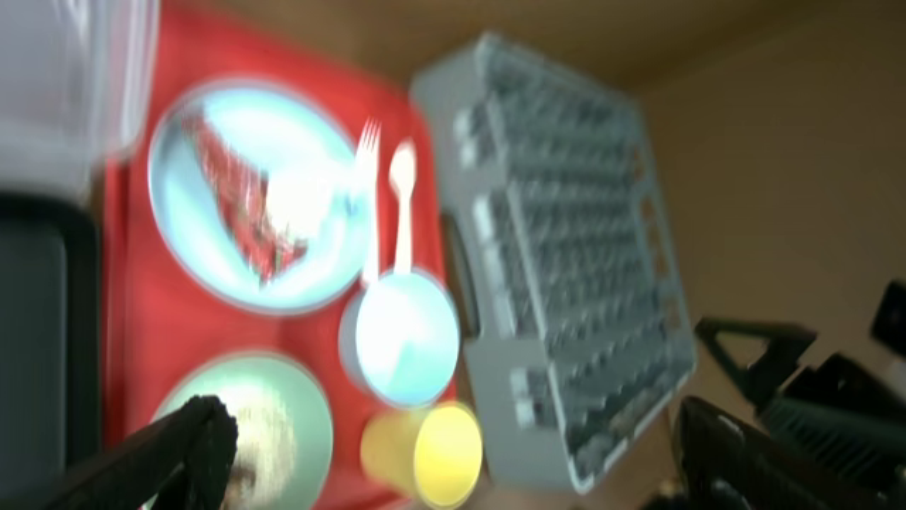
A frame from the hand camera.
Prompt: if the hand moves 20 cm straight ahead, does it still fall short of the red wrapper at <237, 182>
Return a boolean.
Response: true

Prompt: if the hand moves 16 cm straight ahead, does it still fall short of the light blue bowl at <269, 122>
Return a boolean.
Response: true

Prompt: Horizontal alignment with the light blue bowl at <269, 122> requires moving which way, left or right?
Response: left

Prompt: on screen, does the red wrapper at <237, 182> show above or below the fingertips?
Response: above

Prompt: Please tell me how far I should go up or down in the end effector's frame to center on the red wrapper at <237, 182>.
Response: 1.1 in down

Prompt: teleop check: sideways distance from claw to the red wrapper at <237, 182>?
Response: 6.4 in left

